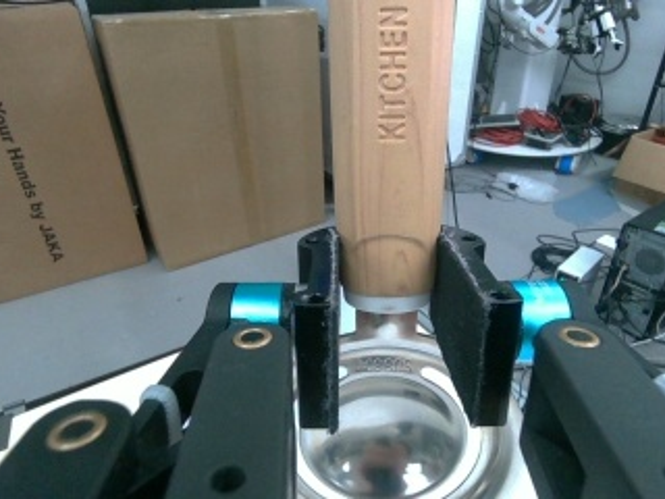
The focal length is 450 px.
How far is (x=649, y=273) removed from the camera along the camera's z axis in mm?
1311

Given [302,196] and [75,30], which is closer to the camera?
[75,30]

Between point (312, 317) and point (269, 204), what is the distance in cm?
184.9

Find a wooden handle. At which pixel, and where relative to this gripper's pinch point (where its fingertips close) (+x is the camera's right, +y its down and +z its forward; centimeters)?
(393, 125), offset (0.2, -3.2, -1.8)

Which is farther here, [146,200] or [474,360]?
[146,200]

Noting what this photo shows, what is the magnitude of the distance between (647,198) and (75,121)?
2500 millimetres

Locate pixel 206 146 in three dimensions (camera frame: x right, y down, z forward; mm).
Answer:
(-456, -374, 1647)

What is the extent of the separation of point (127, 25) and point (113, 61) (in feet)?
0.375

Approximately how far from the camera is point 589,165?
2656 mm

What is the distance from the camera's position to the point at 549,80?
2.641 metres

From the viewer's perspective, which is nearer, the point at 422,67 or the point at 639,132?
the point at 422,67

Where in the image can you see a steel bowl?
[389,437]

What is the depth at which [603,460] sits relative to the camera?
0.048 meters

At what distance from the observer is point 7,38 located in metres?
1.297

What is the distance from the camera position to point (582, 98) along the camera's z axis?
9.107ft

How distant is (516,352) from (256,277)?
66.18 inches

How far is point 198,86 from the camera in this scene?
154.1cm

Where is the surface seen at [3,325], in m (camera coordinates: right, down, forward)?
(-1.098, 0.253, 1.515)

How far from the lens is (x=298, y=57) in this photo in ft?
5.553
